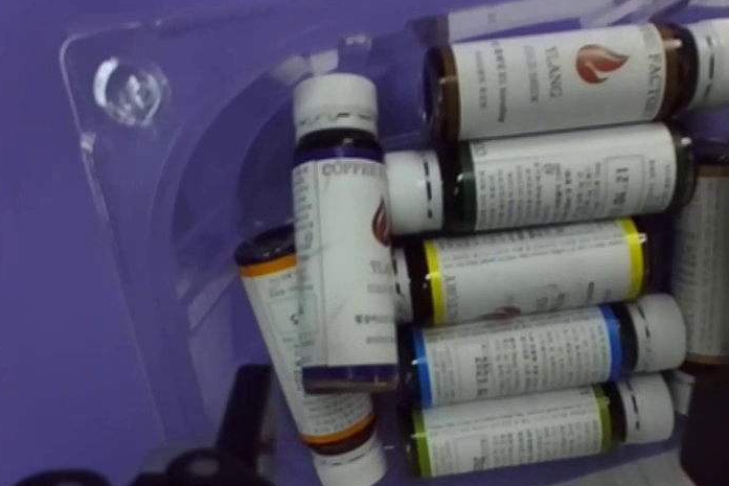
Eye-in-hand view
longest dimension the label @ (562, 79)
4.9cm.
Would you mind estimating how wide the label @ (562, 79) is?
2.3cm.
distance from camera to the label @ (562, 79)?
18.4cm.
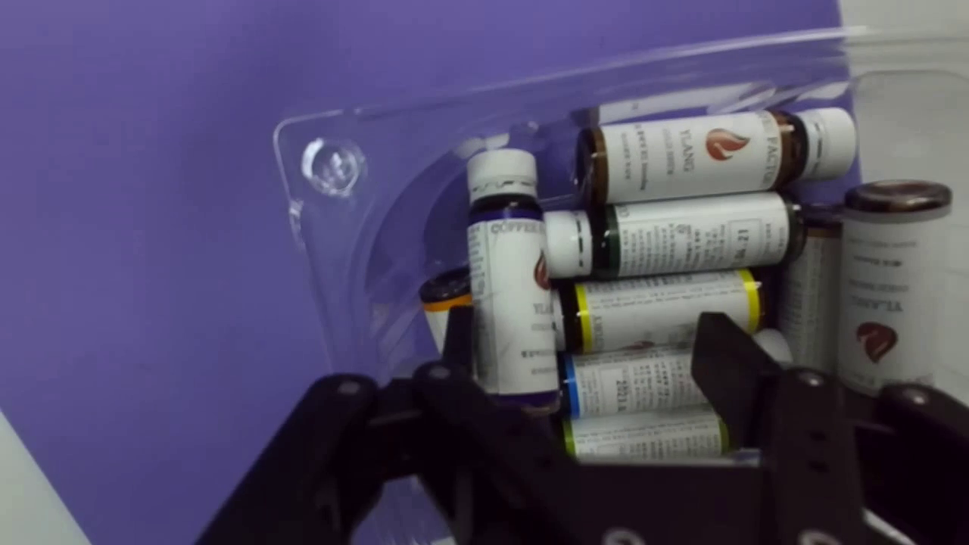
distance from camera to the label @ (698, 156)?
15.9cm.
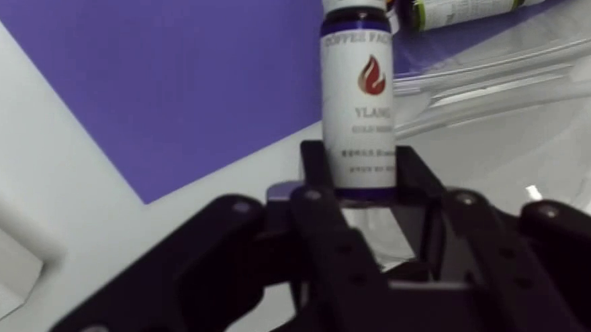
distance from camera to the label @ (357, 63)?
16.6cm.
